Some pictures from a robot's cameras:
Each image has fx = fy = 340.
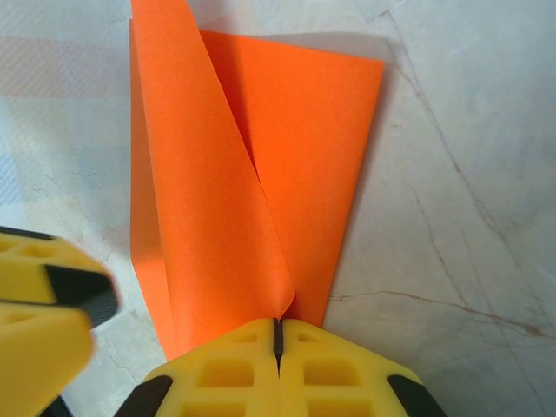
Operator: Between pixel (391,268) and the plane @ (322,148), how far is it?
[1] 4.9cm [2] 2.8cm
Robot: [2] 2.8cm
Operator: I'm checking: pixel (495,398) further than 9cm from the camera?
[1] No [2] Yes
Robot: [1] No
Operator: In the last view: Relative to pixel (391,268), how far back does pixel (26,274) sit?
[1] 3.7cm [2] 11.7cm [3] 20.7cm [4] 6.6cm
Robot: [1] 3.7cm
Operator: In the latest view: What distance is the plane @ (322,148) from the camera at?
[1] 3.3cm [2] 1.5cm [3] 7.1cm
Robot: [3] 7.1cm
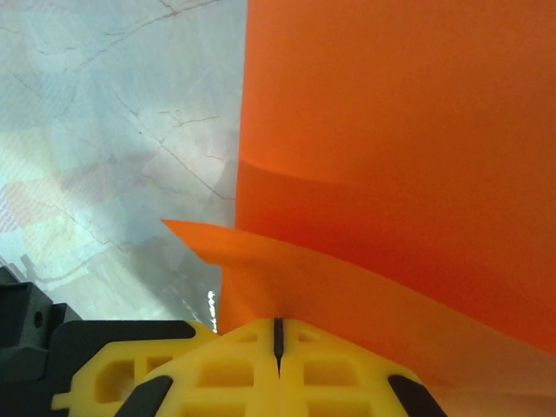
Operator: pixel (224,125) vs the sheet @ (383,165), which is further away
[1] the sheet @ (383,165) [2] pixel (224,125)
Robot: [2] pixel (224,125)
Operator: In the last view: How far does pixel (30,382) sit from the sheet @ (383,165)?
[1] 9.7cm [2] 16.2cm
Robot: [1] 9.7cm
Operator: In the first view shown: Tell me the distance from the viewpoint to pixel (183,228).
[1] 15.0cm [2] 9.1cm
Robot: [2] 9.1cm
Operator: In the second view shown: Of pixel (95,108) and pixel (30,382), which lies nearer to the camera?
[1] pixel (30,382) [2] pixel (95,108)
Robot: [1] pixel (30,382)
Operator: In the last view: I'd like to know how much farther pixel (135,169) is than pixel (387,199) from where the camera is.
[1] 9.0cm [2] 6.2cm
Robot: [2] 6.2cm
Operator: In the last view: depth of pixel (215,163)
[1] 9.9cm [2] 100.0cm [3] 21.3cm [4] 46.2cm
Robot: [1] 9.9cm
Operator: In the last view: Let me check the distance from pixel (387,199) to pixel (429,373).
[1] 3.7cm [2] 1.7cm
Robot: [1] 3.7cm
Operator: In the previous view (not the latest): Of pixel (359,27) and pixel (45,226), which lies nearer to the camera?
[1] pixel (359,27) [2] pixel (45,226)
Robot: [1] pixel (359,27)
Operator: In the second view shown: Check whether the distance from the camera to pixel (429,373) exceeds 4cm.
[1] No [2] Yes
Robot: [2] Yes
